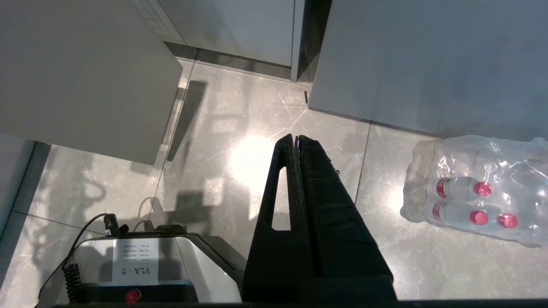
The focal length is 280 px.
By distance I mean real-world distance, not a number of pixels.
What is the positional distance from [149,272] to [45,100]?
1.220ft

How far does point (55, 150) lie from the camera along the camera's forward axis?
0.86m

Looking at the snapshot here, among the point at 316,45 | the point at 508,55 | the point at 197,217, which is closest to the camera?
the point at 508,55

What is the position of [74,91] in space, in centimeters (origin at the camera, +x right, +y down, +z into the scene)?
(-32.2, -10.2, 44.1)

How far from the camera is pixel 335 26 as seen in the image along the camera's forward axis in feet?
1.45

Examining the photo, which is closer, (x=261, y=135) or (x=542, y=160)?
(x=542, y=160)

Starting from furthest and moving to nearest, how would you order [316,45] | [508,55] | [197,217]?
[197,217]
[316,45]
[508,55]

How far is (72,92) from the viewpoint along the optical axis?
437mm

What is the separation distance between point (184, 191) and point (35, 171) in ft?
1.57

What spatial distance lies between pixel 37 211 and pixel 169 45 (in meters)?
0.66

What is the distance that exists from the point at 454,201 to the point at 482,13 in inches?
19.07

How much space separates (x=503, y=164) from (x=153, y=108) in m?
0.85

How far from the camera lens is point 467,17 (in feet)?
1.19

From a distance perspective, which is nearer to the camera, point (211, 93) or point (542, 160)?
point (542, 160)

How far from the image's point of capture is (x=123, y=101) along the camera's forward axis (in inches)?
22.30

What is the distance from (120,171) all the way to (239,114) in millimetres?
409

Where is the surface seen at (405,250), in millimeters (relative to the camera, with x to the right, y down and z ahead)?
(373, 272, 779)

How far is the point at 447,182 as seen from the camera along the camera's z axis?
27.99 inches

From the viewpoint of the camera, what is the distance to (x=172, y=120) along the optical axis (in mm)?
866

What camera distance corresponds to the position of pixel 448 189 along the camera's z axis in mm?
701

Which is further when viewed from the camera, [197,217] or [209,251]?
[197,217]

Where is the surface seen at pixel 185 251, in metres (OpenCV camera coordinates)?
(-0.184, 0.202, 0.572)

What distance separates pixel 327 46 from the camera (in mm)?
503
